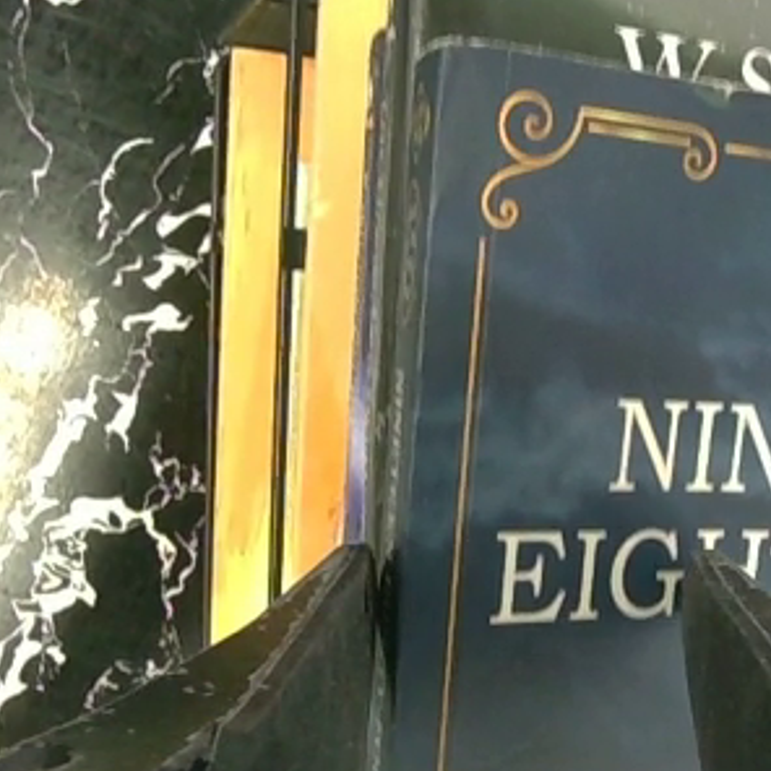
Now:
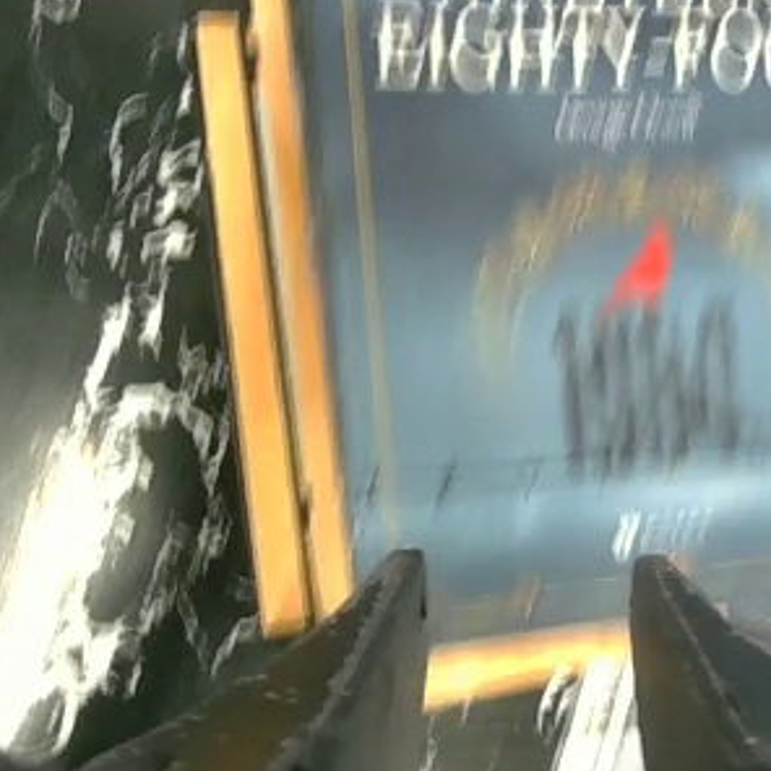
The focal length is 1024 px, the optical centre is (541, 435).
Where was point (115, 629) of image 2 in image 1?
out of view
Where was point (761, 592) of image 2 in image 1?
out of view
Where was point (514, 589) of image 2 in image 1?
out of view
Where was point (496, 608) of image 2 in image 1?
out of view
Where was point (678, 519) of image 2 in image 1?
out of view
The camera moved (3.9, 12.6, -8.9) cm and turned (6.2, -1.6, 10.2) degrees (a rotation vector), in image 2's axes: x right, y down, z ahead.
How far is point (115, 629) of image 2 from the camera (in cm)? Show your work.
Same point in image 1: out of view, so can't triangulate
Depth ≈ 46.9 cm
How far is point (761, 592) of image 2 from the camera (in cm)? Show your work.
Same point in image 1: out of view, so can't triangulate
Depth ≈ 25.3 cm
